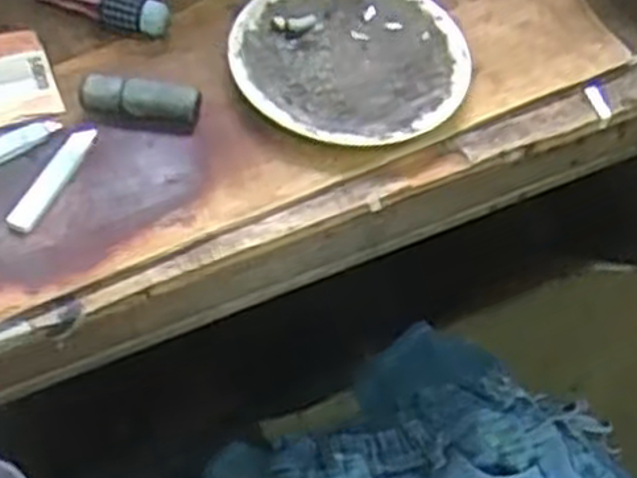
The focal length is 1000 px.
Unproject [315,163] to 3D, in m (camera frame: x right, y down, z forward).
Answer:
(-0.001, -0.051, 0.690)

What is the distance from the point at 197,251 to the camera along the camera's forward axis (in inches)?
25.50

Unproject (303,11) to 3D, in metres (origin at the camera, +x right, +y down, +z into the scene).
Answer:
(-0.010, -0.169, 0.759)

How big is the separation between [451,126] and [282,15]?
0.153 m

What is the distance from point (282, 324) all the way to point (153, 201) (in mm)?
764

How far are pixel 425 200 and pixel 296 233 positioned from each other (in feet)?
0.352

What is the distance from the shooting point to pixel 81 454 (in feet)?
4.358

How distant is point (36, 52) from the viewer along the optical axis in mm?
702

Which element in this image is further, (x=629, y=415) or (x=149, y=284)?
(x=629, y=415)

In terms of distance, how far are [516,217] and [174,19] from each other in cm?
79.6

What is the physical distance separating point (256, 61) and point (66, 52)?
13.9 centimetres

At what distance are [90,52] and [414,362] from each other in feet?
1.772

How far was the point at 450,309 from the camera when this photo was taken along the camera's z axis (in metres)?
1.497

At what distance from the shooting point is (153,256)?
64.1cm

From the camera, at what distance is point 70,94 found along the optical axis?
728mm

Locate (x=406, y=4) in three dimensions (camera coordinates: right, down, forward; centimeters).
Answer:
(6.8, -17.7, 76.8)

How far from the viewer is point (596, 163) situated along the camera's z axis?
0.810 meters

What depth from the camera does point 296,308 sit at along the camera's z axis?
1.397 metres

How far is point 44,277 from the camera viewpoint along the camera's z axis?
624 mm
